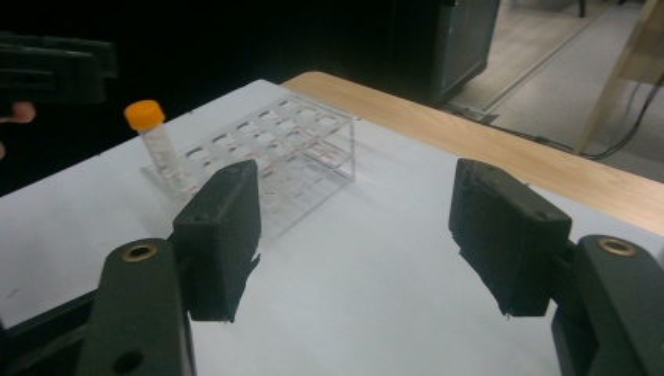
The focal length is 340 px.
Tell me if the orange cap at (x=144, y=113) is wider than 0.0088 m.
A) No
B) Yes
B
